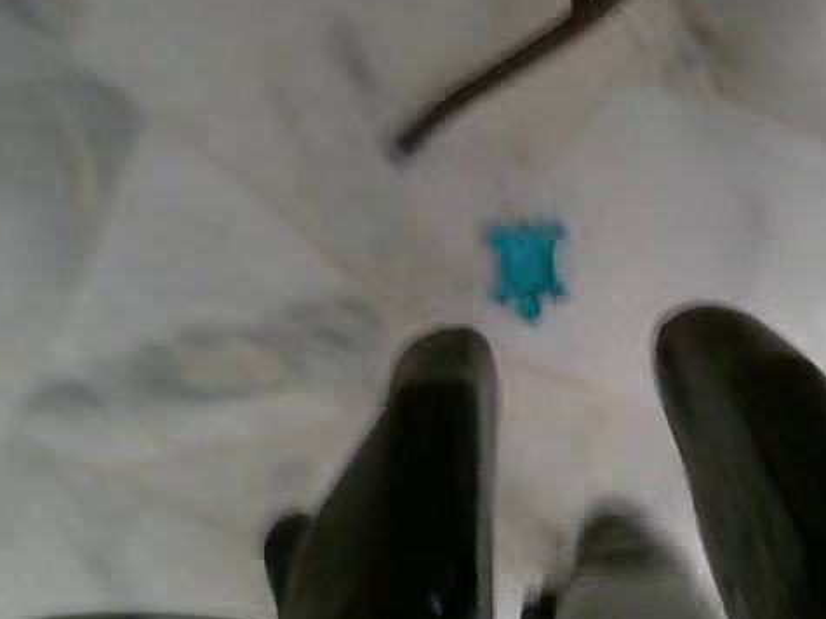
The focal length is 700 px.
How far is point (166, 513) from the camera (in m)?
0.663
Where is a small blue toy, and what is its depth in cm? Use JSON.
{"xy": [526, 246], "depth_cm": 62.8}
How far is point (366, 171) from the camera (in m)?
0.669
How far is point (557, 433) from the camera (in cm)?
62.6
